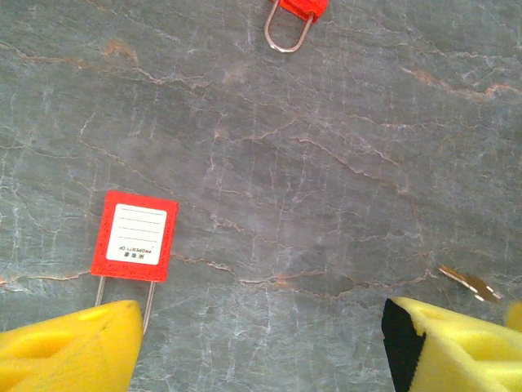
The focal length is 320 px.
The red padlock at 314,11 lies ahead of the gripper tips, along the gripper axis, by 7.8 inches.
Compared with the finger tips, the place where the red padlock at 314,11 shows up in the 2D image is higher.
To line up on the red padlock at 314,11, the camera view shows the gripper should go up.
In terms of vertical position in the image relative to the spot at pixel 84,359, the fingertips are further up.
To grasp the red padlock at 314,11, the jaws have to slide right.
